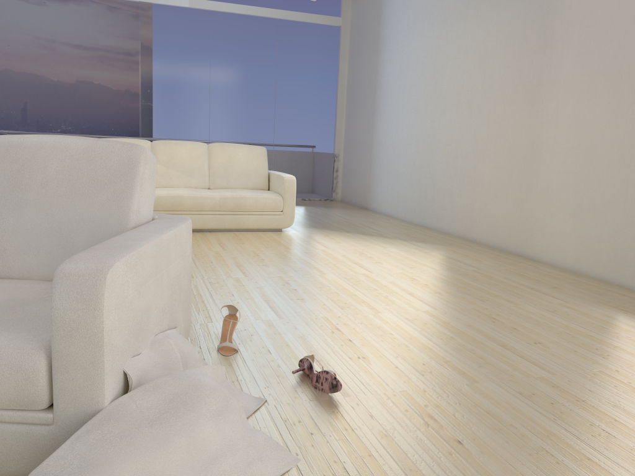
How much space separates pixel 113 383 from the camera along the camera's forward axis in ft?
4.34

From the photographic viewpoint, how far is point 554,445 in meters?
1.67

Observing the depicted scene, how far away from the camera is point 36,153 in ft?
6.10

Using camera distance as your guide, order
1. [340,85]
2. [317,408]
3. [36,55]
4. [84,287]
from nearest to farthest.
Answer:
[84,287], [317,408], [340,85], [36,55]

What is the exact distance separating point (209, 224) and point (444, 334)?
125 inches

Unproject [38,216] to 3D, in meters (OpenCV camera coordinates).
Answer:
(-0.91, -0.07, 1.80)

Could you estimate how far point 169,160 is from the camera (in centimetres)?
566

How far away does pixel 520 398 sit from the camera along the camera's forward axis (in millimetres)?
1988

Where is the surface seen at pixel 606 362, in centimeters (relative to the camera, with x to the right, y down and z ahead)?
(125, 54, 238)

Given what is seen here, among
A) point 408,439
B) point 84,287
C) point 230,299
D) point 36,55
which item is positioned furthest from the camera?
point 36,55

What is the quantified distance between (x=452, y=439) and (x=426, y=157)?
5.02 meters

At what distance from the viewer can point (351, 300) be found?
3169 millimetres

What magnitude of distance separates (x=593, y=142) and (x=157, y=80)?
19.6 feet

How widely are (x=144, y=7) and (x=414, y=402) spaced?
7.42 meters

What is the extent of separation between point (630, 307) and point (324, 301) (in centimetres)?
186

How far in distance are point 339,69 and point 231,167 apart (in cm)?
362

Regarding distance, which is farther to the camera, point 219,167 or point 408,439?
point 219,167

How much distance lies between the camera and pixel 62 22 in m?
12.3

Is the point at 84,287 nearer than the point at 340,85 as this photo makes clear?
Yes

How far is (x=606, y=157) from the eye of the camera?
3.95 m

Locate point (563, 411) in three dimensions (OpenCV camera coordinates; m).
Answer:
(0.85, 0.60, 1.90)

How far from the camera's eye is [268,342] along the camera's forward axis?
2.43 metres
